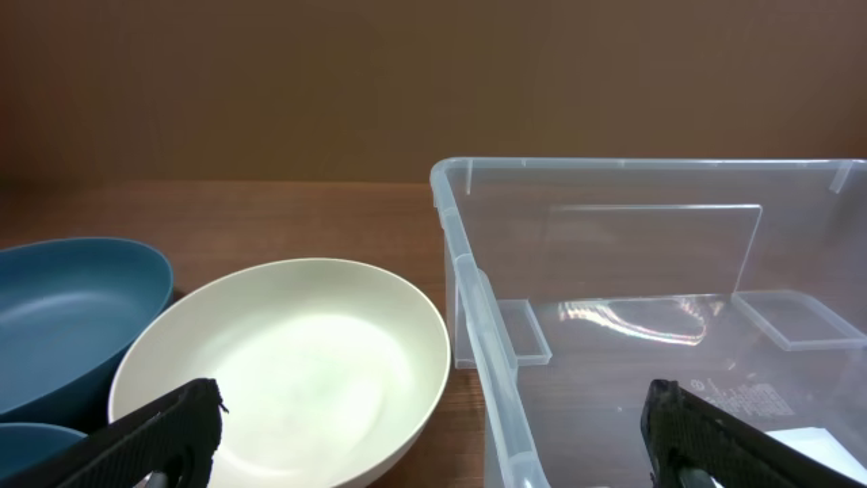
Prompt: Give the horizontal offset in the image from the fingertips to the blue bowl at (86, 286).
Response: Left: 30.2 centimetres

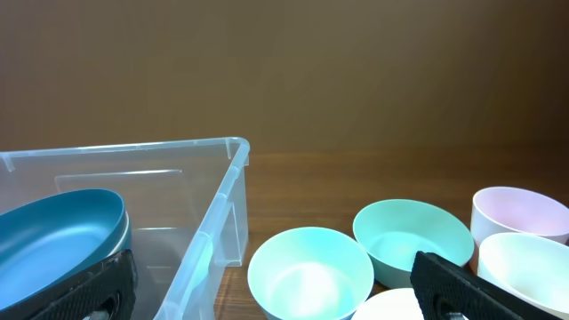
Prompt: Give the horizontal offset in the image from the fingertips to the pink cup at (510, 209).
Response: Right: 24.4 centimetres

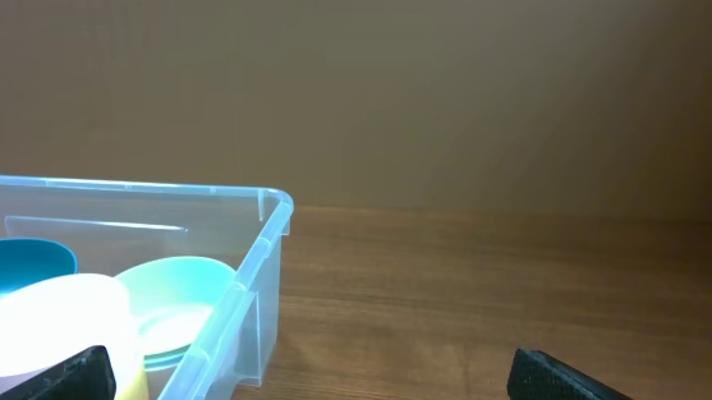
Prompt: Give the horizontal offset in the image from the fingertips to the light blue bowl at (177, 285).
Response: Left: 13.1 centimetres

